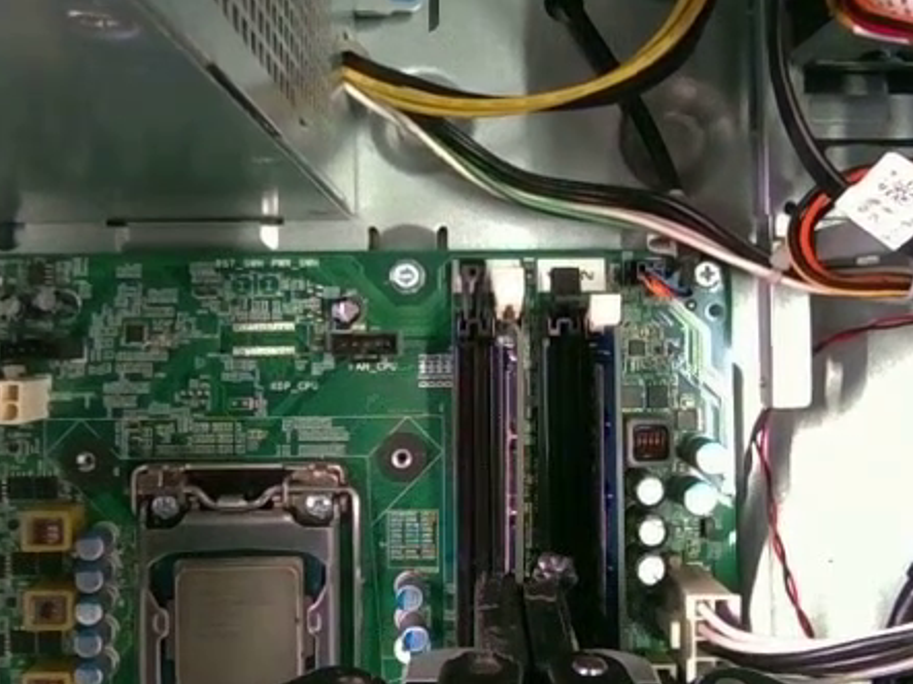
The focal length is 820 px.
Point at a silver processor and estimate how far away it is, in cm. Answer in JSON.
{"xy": [240, 627], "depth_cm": 18.8}
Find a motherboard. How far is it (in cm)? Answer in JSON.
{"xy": [227, 386], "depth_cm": 19.6}
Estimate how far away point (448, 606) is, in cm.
19.4
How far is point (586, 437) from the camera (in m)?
0.182
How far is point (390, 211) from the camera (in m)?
0.208
